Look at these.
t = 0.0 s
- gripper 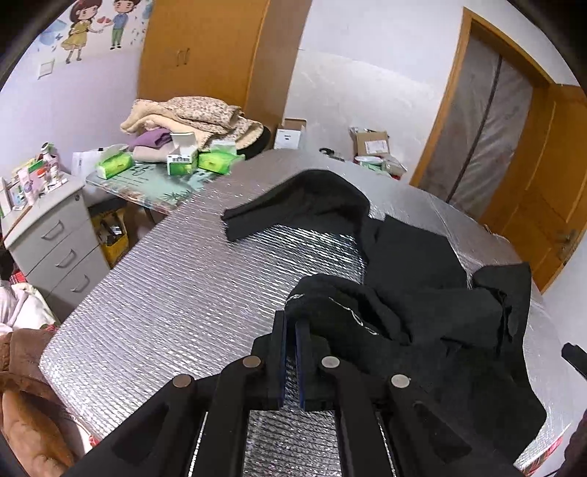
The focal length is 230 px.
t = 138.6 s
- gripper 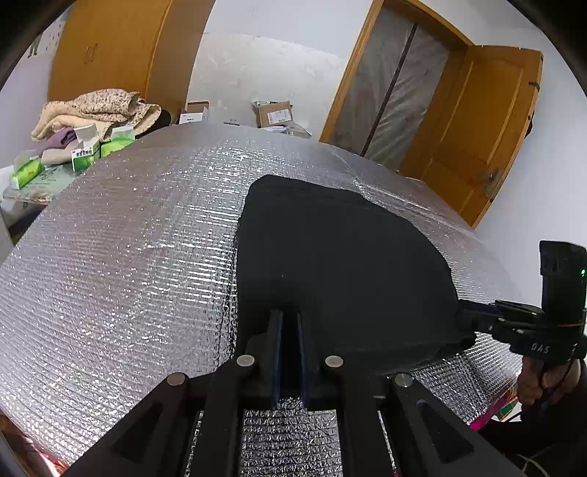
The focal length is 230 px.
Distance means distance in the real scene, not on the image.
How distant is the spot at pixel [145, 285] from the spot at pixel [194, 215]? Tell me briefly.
Around 9.4 cm.

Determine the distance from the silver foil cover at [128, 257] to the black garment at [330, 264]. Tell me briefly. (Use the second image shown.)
My estimate is 16.0 cm.

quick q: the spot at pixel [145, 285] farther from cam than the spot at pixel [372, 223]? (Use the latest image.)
Nope

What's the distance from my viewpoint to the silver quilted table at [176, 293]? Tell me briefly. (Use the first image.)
I'd estimate 19.7 cm.

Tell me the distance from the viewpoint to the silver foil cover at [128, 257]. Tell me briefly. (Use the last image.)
I'd say 14.8 cm.

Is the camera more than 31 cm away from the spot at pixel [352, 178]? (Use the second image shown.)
Yep

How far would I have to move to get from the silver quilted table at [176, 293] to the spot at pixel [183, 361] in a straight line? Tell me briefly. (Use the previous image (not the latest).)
They're about 7.1 cm apart.

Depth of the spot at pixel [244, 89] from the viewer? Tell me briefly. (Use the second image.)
Around 111.2 cm.

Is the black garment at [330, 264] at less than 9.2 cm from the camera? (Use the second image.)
Nope

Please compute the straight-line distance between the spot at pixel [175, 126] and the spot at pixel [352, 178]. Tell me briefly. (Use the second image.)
Close to 45.7 cm.

